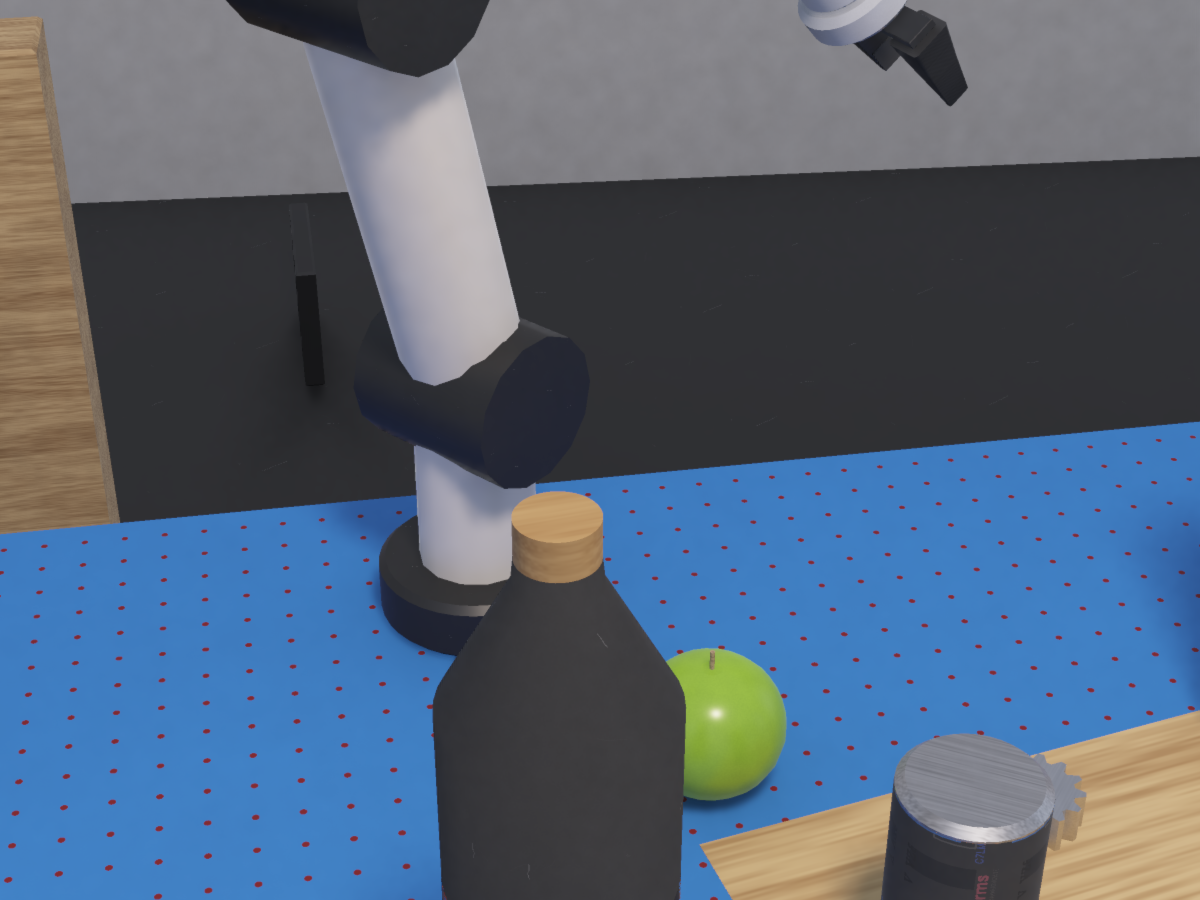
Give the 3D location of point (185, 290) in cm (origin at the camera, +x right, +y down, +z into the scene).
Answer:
(-71.7, -27.6, 341.0)

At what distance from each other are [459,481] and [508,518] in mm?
37

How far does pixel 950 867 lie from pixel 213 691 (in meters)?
0.43

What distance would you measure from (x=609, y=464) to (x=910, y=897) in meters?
2.13

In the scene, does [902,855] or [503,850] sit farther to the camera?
[902,855]

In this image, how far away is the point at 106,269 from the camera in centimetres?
347.7

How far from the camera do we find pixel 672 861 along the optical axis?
2.292ft

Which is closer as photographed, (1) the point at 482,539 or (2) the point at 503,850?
(2) the point at 503,850

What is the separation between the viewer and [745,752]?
0.95 metres

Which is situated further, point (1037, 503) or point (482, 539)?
point (1037, 503)

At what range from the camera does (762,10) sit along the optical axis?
11.971ft

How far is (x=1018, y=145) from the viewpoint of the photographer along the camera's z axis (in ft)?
12.63

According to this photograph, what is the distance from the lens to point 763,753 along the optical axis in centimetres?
95.3

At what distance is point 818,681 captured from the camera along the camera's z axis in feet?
3.49

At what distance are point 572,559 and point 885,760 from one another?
424mm

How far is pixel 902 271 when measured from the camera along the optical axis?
3478 mm

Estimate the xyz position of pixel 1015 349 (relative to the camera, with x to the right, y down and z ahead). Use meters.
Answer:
(0.682, -0.165, 3.240)

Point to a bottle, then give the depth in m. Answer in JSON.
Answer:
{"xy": [559, 731], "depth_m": 0.645}
